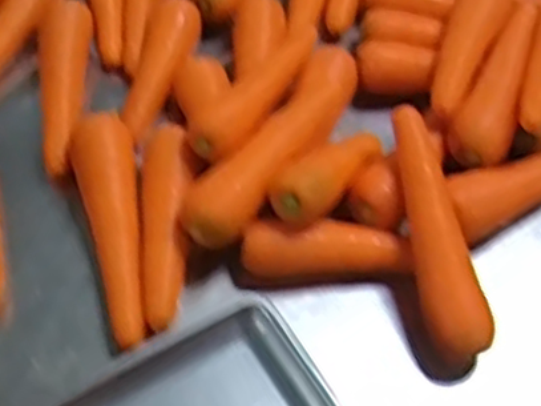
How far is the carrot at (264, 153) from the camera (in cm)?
66.4
